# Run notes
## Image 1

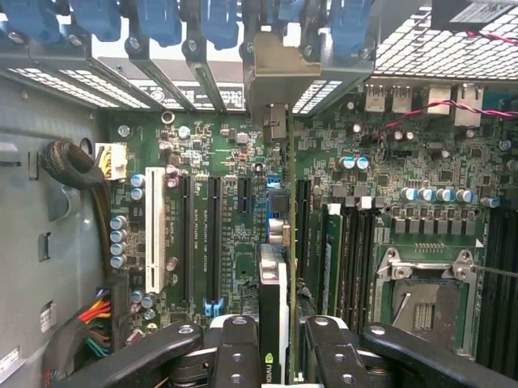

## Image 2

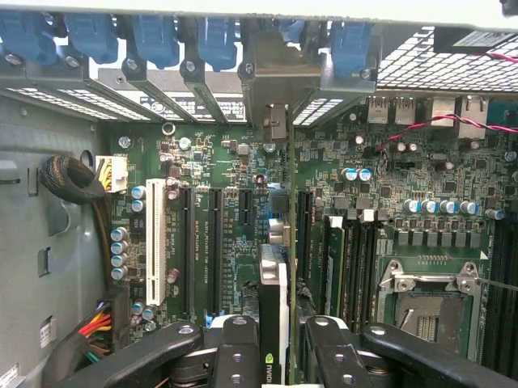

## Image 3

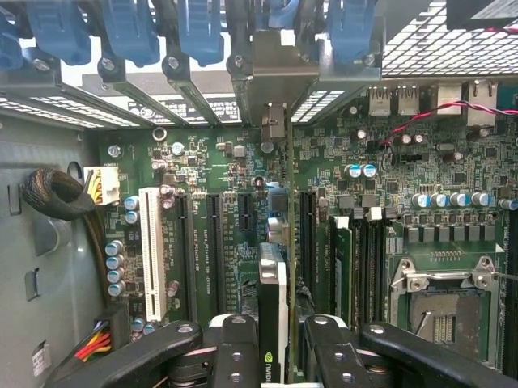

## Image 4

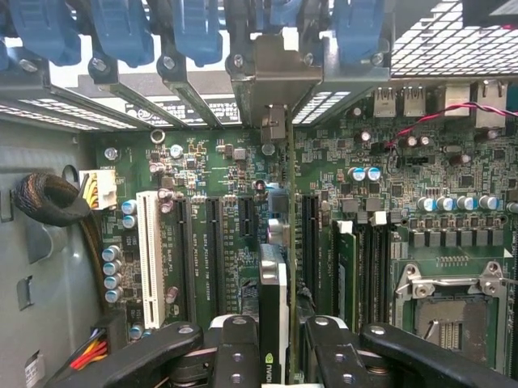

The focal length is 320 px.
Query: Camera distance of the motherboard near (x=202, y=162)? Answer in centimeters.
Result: 20.4 cm.
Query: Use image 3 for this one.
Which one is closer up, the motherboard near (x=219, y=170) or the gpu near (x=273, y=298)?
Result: The gpu.
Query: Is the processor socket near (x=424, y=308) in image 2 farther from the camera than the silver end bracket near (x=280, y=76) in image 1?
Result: Yes.
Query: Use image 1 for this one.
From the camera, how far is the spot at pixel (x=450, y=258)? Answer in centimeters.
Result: 23.4 cm.
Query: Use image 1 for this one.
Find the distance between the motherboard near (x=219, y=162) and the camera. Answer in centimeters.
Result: 22.4 cm.
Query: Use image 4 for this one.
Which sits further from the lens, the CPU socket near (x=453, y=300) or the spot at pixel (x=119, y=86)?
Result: The CPU socket near (x=453, y=300).
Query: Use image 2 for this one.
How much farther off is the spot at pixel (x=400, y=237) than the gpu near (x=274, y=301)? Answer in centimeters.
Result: 10.0 cm.
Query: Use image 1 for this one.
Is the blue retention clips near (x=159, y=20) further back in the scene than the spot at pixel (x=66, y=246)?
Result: No.
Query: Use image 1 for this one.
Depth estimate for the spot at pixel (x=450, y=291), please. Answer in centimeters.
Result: 23.5 cm.
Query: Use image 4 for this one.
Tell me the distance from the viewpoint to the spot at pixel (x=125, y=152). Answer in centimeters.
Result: 20.2 cm.
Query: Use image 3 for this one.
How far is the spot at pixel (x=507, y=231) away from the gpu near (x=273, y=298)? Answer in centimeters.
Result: 18.9 cm.
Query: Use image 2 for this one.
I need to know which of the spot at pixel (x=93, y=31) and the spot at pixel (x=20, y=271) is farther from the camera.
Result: The spot at pixel (x=20, y=271).
